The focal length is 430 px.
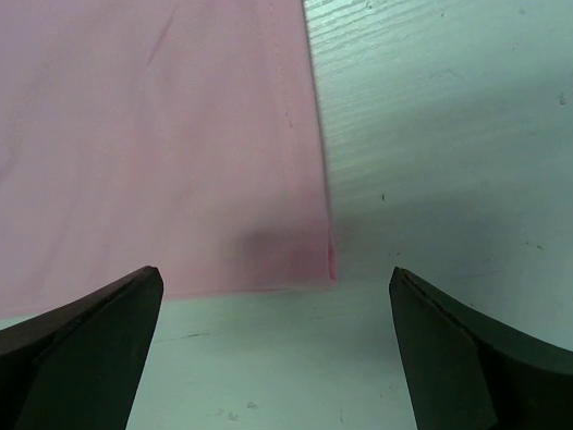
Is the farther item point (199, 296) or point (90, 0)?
point (199, 296)

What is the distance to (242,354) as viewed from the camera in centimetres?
22.3

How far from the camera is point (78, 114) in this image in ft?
0.647

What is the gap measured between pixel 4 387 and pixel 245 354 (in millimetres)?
162

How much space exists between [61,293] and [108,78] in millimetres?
121

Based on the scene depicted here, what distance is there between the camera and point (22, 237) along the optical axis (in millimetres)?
226

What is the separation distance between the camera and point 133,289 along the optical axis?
124 mm

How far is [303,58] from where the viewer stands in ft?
0.560

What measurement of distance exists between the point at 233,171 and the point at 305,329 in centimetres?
8.5

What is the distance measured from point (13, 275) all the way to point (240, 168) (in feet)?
0.488

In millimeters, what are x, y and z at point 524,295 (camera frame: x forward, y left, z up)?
(184, -105, -36)

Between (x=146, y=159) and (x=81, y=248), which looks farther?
(x=81, y=248)

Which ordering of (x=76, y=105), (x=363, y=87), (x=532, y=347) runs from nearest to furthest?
(x=532, y=347) → (x=363, y=87) → (x=76, y=105)

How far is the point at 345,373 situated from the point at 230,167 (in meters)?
0.119

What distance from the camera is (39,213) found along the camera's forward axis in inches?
8.62

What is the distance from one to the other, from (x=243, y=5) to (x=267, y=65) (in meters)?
0.024

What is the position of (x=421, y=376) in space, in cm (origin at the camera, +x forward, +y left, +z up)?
(11.5, -3.7, -4.4)

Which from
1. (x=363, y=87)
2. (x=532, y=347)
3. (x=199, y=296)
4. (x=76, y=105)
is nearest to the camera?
(x=532, y=347)

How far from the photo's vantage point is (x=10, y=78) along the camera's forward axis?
198mm

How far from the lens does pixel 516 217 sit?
0.174 m

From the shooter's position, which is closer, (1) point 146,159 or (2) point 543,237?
(2) point 543,237

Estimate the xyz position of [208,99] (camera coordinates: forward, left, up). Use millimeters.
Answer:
(183, 33, 49)

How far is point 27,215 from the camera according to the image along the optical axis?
220mm
